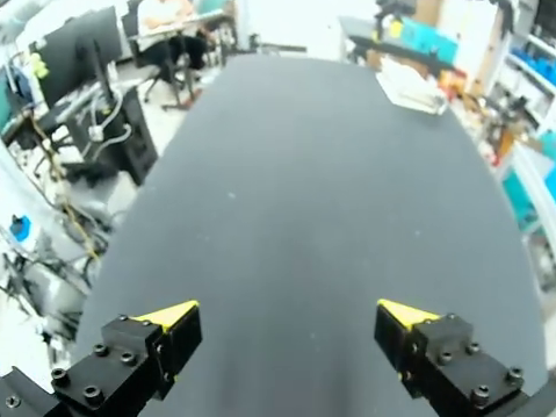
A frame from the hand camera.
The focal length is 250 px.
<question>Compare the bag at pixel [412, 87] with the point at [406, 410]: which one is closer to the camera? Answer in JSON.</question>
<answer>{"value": "point at [406, 410]"}</answer>
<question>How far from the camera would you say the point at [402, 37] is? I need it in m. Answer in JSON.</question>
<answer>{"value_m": 1.158}</answer>
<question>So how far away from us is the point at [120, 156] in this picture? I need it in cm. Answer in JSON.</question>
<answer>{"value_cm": 110.8}</answer>
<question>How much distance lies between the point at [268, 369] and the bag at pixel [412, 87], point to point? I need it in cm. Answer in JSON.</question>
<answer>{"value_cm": 65.0}</answer>
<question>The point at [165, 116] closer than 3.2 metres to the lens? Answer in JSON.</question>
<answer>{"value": true}</answer>
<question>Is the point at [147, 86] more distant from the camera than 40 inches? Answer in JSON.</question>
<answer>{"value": true}</answer>
